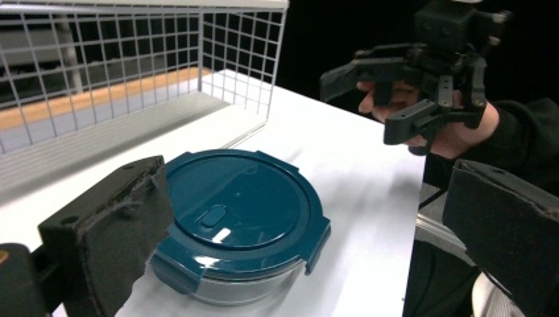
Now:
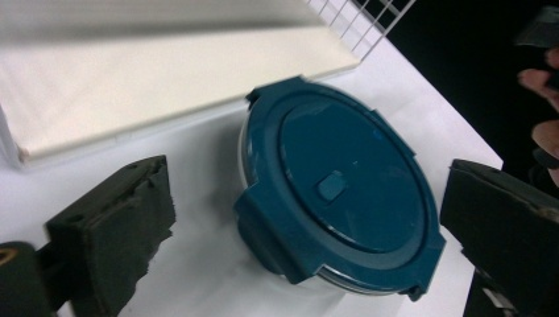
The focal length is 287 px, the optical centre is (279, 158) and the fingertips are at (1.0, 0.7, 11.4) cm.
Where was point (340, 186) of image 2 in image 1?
[222, 213]
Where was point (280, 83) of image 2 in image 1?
[173, 161]
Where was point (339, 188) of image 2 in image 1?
[221, 215]
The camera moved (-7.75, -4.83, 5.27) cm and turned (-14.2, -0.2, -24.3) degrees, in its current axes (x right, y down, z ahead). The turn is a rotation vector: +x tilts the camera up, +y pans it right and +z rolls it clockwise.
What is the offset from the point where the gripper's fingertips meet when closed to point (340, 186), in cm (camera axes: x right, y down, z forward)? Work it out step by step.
Match in image 1: (222, 213)
Lens distortion: small
Without the rotation = (222, 213) rotated by (14.2, 0.2, 24.3) degrees = (221, 115)
Shift in x = 221 − 340 = -119 px
Pixels from centre = 221 − 279 = -58 px
Depth = (focal length × move right − pixels from centre × move ahead) ÷ shift = (287 × (-7.75) − (-58) × 5.27) ÷ (-119) = (-2224.25 − (-305.66)) ÷ (-119) = -1918.59 ÷ (-119) = 16.1 cm
Right of the camera = (x − centre x) × depth ÷ focal length = (340 − 279) × 16.1 ÷ 287 = 3.4 cm
Down from the camera = (y − centre y) × depth ÷ focal length = (186 − 158) × 16.1 ÷ 287 = 1.6 cm
Offset = (right, down, depth) − fingertips = (3.4, 1.6, 16.1) − (1.0, 0.7, 11.4) = (2.4, 0.9, 4.7) cm
Between the fingers? no
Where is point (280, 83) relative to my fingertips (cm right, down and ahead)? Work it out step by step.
Match in image 1: (173, 161)
Lens distortion: small
Without the rotation = (173, 161) rotated by (14.2, 0.2, 24.3) degrees = (193, 44)
Shift in x = 193 − 280 = -87 px
Pixels from centre = 193 − 279 = -86 px
Depth = (focal length × move right − pixels from centre × move ahead) ÷ shift = (287 × (-7.75) − (-86) × 5.27) ÷ (-87) = (-2224.25 − (-453.22)) ÷ (-87) = -1771.03 ÷ (-87) = 20.4 cm
Right of the camera = (x − centre x) × depth ÷ focal length = (280 − 279) × 20.4 ÷ 287 = 0.1 cm
Down from the camera = (y − centre y) × depth ÷ focal length = (83 − 158) × 20.4 ÷ 287 = -5.3 cm
Offset = (right, down, depth) − fingertips = (0.1, -5.3, 20.4) − (1.0, 0.7, 11.4) = (-0.9, -6.0, 9.0) cm
Between the fingers? no
